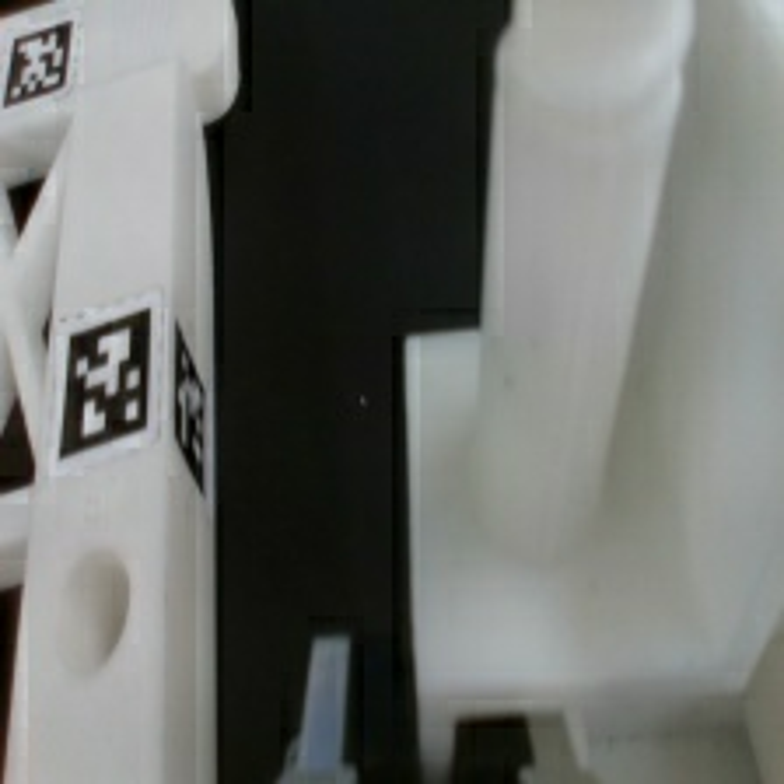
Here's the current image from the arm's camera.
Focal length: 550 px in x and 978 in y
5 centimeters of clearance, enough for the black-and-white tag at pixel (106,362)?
yes
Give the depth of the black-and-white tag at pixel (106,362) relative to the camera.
5.2 inches from the camera.
